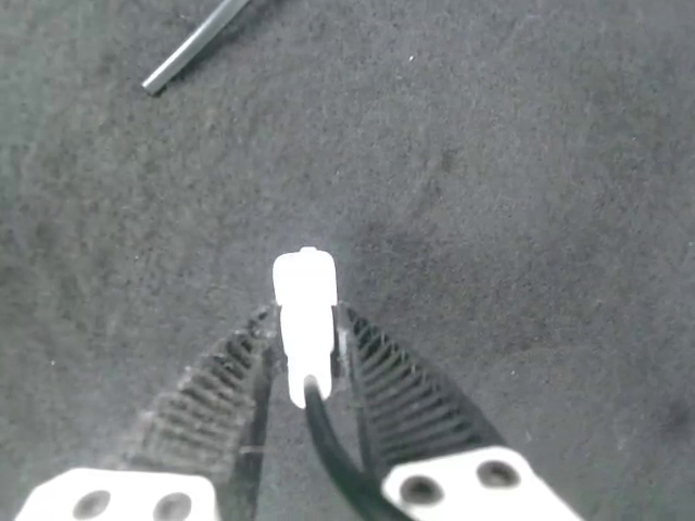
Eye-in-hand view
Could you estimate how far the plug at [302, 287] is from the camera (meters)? around 0.125 meters
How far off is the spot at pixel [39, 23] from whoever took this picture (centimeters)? around 13.3 centimeters
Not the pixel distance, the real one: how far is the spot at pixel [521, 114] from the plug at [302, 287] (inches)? around 3.4 inches
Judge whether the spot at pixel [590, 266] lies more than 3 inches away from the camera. yes
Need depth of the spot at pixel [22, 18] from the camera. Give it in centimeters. around 13.2 centimeters
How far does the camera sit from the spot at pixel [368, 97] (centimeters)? around 14.5 centimeters
